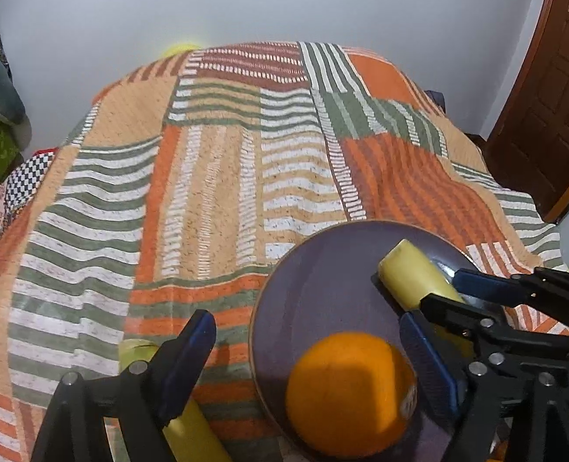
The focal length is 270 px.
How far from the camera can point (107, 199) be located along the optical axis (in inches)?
9.06

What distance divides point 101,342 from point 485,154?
2381 mm

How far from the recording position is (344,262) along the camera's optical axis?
7.54 inches

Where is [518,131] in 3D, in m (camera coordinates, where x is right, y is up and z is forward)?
(1.655, 0.756, 1.278)

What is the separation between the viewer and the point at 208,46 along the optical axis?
904 millimetres

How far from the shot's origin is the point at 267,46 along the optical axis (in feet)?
1.400

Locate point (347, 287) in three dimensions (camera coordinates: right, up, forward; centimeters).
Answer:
(4.4, -4.0, 18.2)

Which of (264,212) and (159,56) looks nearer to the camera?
(264,212)

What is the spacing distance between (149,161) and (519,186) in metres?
2.145

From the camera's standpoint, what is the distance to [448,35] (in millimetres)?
987

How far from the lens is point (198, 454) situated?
9.6 cm

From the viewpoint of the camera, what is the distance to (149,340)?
0.159 metres

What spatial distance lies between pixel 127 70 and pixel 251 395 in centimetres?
126.4

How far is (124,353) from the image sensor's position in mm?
131

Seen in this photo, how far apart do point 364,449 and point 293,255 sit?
13.4cm

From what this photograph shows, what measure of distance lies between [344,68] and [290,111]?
20.6cm

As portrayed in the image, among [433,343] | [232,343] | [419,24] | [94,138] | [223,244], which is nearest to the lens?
[433,343]

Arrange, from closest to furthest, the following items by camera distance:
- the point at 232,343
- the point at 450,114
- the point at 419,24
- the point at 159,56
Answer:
the point at 232,343 < the point at 159,56 < the point at 419,24 < the point at 450,114

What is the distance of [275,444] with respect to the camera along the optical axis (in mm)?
117

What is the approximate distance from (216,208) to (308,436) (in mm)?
191

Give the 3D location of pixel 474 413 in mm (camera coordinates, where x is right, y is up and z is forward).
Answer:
(50, -49, 45)

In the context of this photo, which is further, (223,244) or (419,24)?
(419,24)

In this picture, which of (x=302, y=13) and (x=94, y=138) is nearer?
(x=94, y=138)
